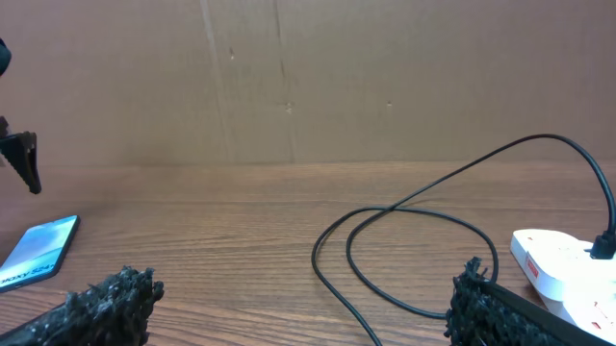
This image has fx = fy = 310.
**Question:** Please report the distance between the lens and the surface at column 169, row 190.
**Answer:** Its depth is about 60.5 cm.

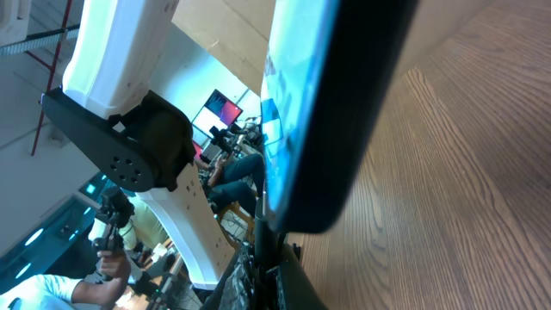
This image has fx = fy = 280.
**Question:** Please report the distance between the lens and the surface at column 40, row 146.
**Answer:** Its depth is about 394.7 cm.

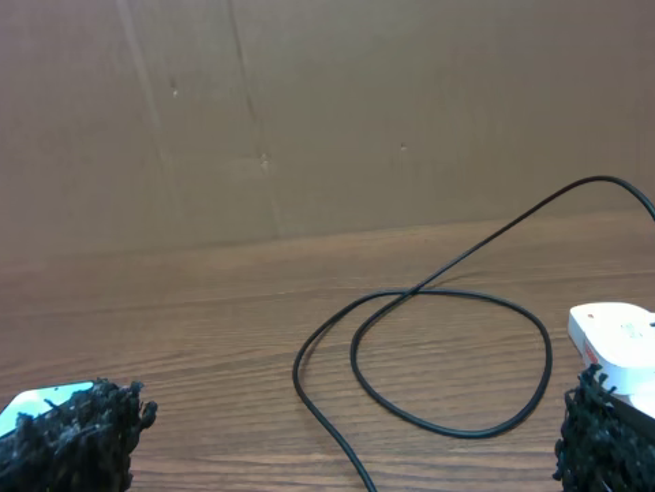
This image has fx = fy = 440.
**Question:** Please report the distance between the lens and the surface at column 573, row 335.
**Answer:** Its depth is about 36.2 cm.

